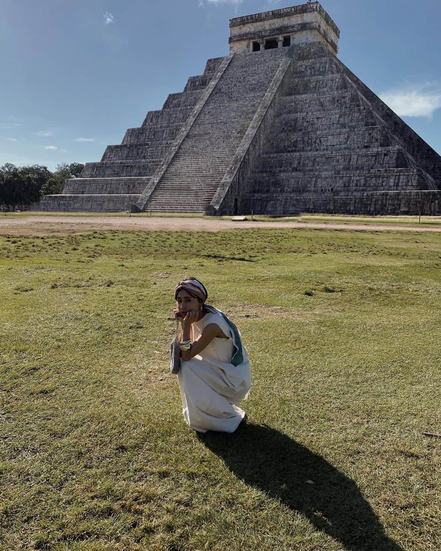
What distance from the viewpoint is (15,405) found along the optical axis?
3.18m

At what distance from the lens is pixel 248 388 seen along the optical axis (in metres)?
3.02

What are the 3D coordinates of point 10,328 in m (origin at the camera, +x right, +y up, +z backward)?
(-2.41, -0.61, -4.69)

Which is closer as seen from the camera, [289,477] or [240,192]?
[289,477]

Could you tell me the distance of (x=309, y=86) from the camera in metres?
31.5

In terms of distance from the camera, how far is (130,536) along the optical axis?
6.80 ft

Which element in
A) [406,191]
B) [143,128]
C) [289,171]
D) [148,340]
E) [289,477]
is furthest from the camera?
[143,128]

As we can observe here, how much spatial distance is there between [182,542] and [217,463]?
61 cm

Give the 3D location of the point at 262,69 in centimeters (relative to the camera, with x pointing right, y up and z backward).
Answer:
(352, 1724, -3422)

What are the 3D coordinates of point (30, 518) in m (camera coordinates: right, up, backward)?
(-1.01, -1.29, -2.16)

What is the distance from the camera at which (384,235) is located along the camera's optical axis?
15003 mm

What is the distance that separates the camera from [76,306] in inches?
221

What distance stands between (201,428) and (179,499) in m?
0.67

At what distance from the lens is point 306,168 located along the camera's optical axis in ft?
86.6

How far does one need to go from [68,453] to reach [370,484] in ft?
6.21

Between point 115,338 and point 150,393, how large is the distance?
50.5 inches

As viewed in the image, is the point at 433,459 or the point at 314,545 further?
the point at 433,459

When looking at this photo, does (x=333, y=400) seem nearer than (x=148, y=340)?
Yes

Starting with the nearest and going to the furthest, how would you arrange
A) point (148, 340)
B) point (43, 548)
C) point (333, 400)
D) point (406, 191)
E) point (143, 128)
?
point (43, 548) → point (333, 400) → point (148, 340) → point (406, 191) → point (143, 128)

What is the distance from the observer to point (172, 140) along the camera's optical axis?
33.7 metres

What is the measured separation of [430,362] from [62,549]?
11.5 feet

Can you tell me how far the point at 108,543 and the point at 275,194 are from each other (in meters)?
25.5

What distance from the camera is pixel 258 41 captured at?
123 ft
